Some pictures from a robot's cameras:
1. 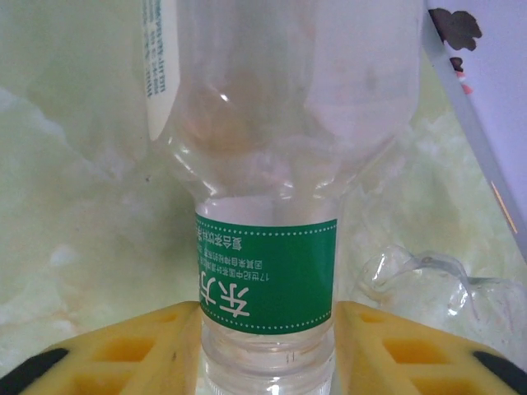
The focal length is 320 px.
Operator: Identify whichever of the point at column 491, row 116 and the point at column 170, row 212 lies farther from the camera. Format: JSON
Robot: {"value": "point at column 491, row 116"}
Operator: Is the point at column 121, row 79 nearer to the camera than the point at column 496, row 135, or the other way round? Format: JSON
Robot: {"value": "point at column 121, row 79"}
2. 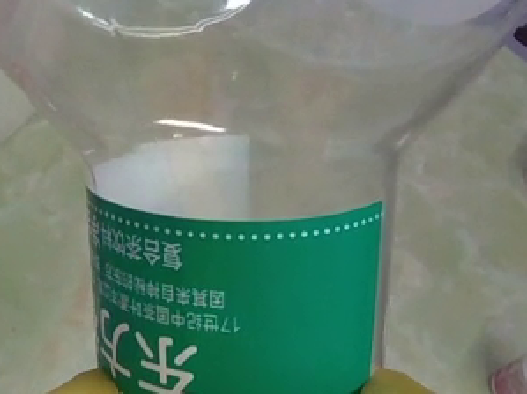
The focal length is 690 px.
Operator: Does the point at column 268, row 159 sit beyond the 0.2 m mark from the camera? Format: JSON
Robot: {"value": false}
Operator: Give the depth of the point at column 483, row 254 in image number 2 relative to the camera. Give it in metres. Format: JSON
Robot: {"value_m": 0.469}
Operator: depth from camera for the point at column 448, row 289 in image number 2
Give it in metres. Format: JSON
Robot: {"value_m": 0.440}
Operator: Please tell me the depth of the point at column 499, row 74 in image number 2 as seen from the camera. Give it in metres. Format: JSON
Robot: {"value_m": 0.599}
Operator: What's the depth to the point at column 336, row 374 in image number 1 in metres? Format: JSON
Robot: {"value_m": 0.141}
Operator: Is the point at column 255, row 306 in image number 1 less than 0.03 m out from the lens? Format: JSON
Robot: {"value": false}
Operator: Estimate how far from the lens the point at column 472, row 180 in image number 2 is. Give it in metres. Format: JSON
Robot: {"value_m": 0.507}
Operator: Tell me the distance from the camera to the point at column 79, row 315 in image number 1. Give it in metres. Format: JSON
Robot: {"value_m": 0.098}
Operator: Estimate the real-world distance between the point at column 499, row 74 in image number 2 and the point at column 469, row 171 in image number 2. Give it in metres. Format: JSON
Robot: {"value_m": 0.133}
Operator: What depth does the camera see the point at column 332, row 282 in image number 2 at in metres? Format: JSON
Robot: {"value_m": 0.079}
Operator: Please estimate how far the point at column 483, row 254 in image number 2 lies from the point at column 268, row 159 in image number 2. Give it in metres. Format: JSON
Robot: {"value_m": 0.423}
